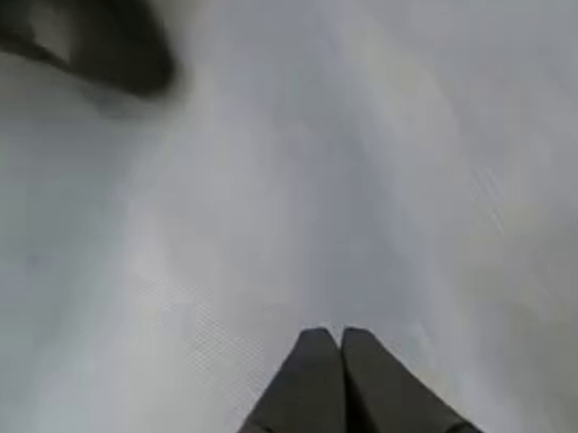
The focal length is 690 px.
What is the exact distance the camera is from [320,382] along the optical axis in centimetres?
8.3

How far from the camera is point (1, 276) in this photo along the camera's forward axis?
28.4cm

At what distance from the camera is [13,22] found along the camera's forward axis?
0.231 m

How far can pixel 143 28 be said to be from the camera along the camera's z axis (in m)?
0.235

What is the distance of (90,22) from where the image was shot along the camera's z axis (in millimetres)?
229

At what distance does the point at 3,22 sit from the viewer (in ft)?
0.758

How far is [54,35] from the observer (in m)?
0.233
